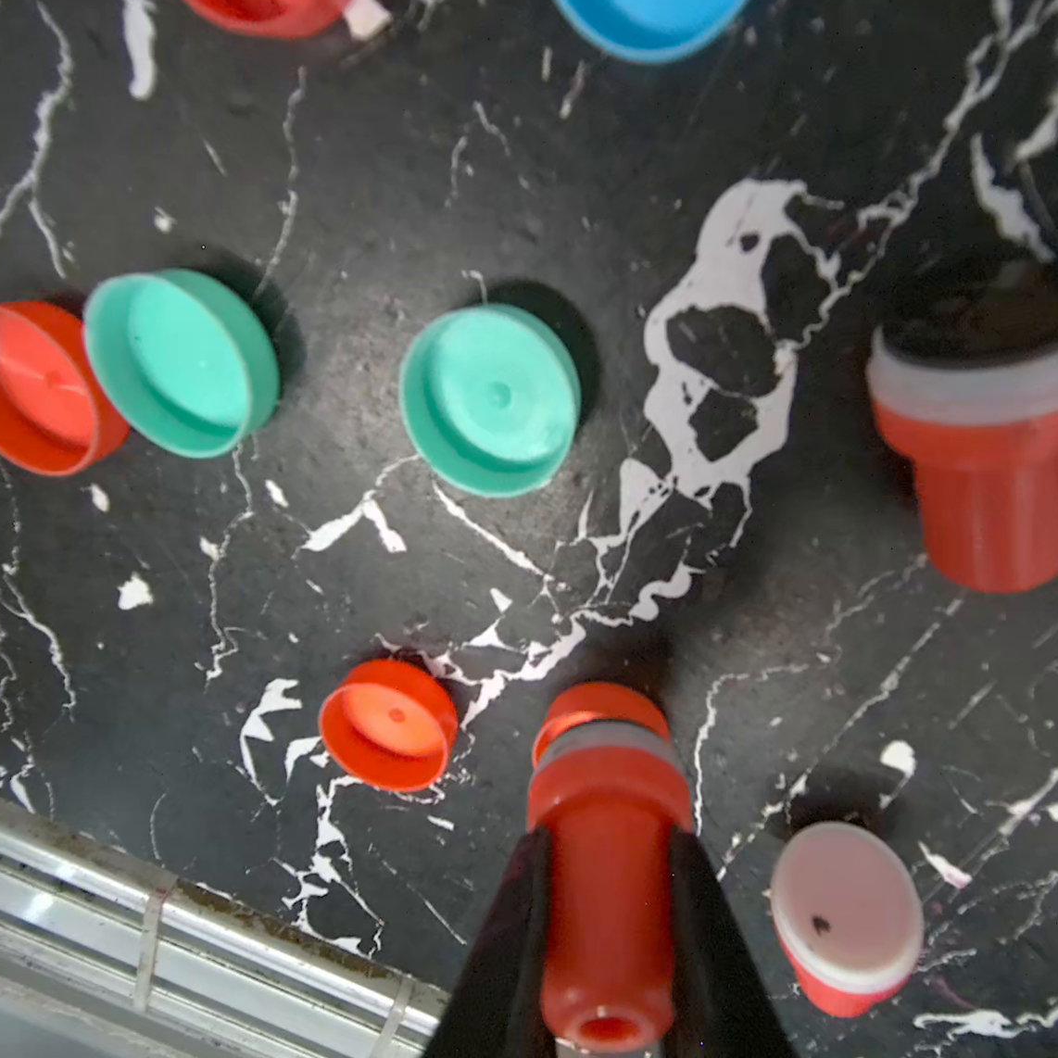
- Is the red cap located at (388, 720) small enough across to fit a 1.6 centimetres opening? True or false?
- false
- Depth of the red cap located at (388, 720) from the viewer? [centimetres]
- 12.9 centimetres
